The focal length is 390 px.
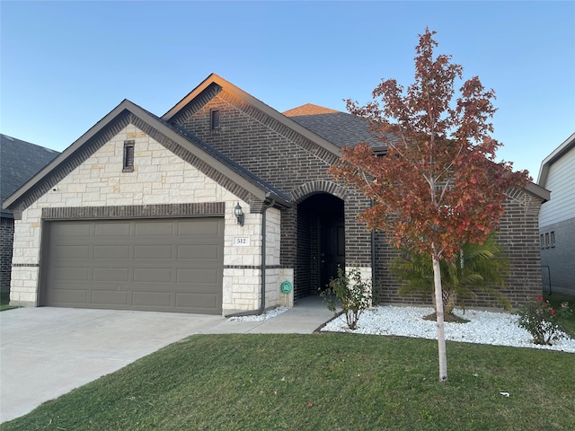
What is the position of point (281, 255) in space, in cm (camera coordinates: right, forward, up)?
(-17, 1098, -114)

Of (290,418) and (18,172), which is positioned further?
(18,172)

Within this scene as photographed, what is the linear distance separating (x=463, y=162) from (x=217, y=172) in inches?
263

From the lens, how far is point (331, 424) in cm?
367

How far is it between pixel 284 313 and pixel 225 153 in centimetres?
545

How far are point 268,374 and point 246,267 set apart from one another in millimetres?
4512

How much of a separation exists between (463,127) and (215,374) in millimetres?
4393

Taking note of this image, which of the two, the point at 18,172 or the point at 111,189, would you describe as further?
the point at 18,172

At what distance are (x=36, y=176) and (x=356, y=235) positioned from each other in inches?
363

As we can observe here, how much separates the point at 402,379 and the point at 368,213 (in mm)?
2034

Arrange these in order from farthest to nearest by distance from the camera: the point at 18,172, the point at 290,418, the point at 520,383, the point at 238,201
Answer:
the point at 18,172 > the point at 238,201 > the point at 520,383 > the point at 290,418

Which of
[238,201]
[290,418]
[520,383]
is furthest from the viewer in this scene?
[238,201]

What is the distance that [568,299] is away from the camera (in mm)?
13719

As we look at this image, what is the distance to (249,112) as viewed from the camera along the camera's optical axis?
1220 cm

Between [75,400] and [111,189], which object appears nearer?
[75,400]

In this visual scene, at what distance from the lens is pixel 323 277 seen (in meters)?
14.0

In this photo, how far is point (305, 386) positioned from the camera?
14.8 feet

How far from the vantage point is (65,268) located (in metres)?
11.1

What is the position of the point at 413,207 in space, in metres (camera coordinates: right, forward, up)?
(1.46, 4.46, 0.09)

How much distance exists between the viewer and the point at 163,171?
33.8 ft

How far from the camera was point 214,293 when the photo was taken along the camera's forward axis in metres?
9.77

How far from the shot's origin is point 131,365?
18.5 ft

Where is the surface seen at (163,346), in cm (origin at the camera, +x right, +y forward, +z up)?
(-215, 670, -226)
